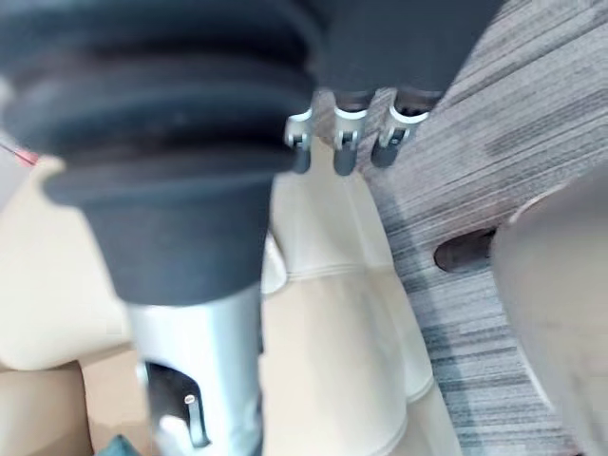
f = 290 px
Looking at point (x=130, y=150) and point (x=342, y=212), the camera sits closer to point (x=130, y=150).
The depth of point (x=297, y=208) is 30 cm.
Of point (x=123, y=279) and point (x=341, y=272), the lower depth value goes to point (x=123, y=279).
